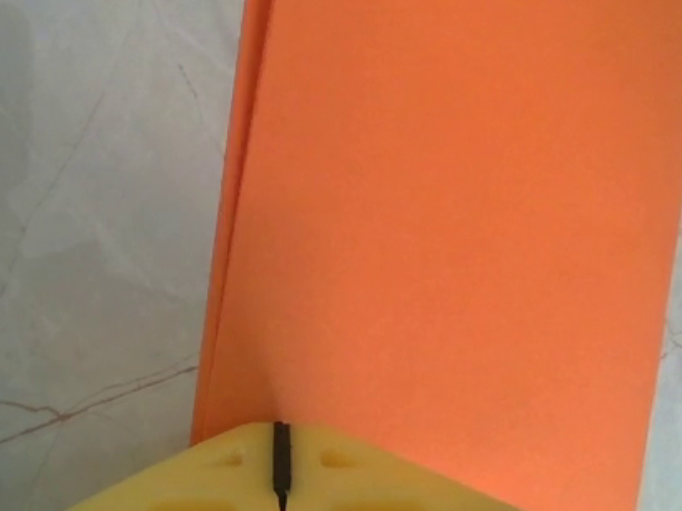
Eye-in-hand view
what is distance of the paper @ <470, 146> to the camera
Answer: 104 mm.
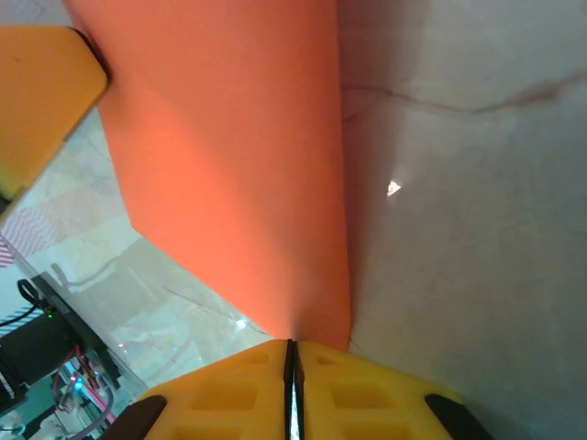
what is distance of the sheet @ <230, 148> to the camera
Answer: 72 mm.
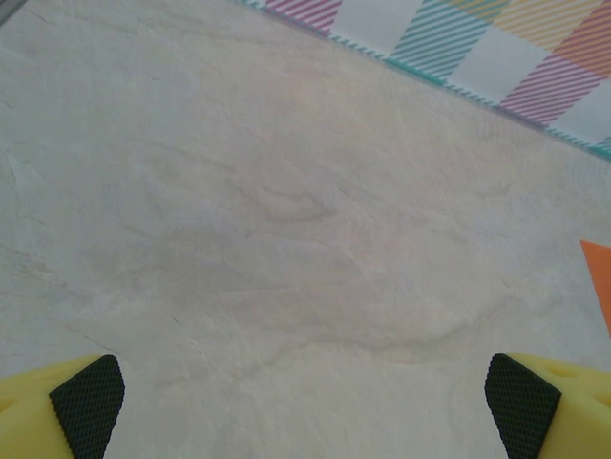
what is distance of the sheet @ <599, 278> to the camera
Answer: 417 mm.
